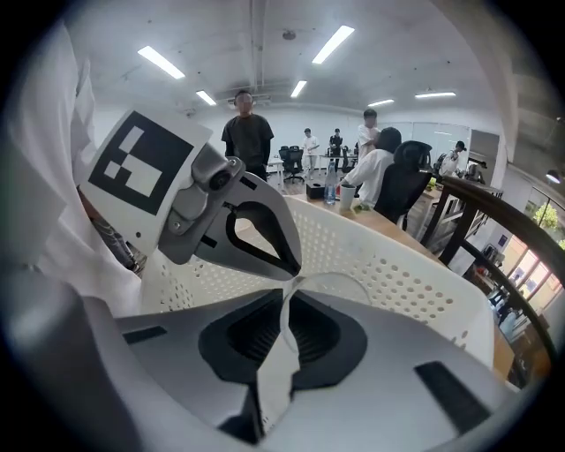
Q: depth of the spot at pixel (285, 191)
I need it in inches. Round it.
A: 144 inches
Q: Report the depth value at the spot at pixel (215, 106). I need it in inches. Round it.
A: 142 inches
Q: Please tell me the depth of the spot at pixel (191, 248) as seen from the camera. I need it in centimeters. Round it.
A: 9 centimeters
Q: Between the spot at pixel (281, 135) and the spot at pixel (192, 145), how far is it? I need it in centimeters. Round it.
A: 563 centimeters
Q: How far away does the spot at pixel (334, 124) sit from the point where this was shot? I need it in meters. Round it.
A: 4.32 meters
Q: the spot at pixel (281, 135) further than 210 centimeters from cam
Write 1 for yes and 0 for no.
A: 1
